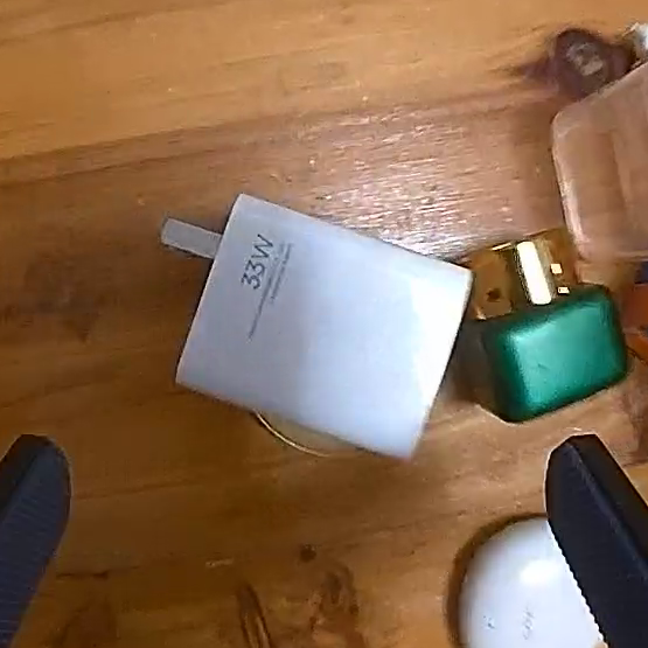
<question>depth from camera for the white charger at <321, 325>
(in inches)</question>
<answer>Approx. 5.9 in</answer>
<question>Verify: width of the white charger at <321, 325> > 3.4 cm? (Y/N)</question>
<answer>Y</answer>
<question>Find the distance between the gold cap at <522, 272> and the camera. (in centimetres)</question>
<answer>Approx. 16.8 cm</answer>
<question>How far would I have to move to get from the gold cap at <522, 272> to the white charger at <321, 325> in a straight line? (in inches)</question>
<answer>Approx. 2.1 in</answer>
